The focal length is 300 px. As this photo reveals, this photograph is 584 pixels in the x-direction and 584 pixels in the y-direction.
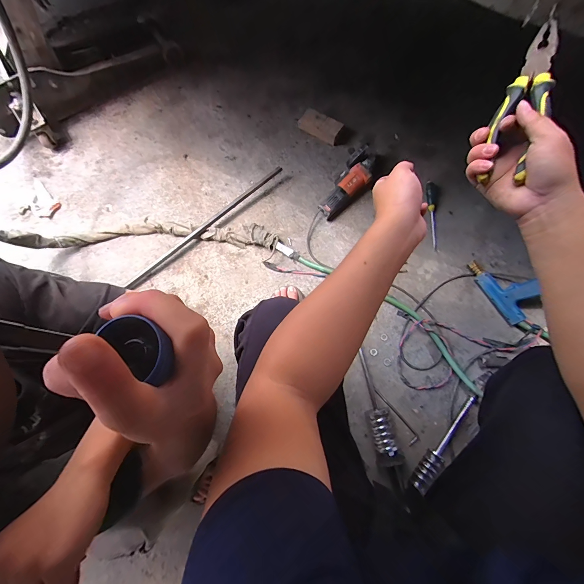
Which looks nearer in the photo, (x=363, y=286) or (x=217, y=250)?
(x=363, y=286)

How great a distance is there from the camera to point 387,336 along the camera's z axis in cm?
90.0

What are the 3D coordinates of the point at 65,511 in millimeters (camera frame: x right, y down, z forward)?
(-206, 199, 271)

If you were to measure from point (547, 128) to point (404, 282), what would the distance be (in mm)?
646

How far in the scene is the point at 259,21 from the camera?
62.23 inches

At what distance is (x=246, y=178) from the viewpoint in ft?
3.58

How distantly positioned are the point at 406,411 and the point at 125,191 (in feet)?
3.92

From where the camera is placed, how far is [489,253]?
0.97 metres

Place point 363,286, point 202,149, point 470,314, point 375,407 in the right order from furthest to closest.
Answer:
point 202,149, point 470,314, point 375,407, point 363,286

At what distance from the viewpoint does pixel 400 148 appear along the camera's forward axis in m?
1.17

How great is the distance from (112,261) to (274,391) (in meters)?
0.96

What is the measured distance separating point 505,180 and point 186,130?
45.27 inches

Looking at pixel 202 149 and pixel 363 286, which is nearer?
pixel 363 286

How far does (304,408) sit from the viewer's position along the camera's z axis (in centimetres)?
27.9

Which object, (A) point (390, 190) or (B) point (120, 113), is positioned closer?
(A) point (390, 190)

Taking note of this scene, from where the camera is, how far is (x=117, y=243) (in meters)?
1.03

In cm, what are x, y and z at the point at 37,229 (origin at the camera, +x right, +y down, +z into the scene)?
(-89.2, -21.9, 104.4)

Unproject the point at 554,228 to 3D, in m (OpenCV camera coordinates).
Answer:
(0.300, -0.073, 0.341)

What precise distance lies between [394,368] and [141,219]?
0.96 metres

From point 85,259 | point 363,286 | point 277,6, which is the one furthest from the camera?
point 277,6

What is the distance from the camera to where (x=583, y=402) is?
0.34m

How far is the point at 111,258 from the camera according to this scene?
101.0cm
